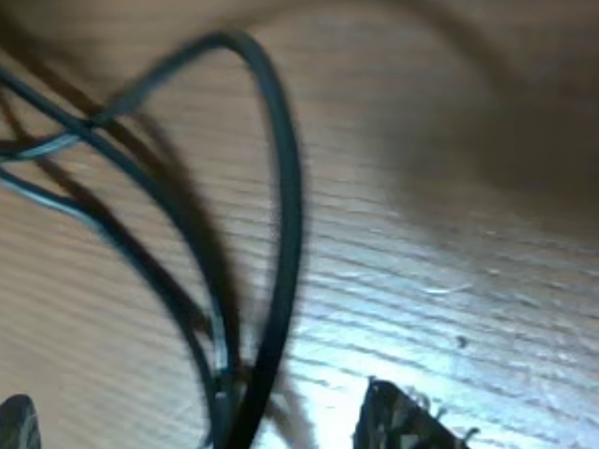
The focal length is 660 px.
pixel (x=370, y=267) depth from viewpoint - 153 millimeters.
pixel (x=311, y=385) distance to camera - 161 millimeters.
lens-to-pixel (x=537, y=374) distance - 141 millimeters.
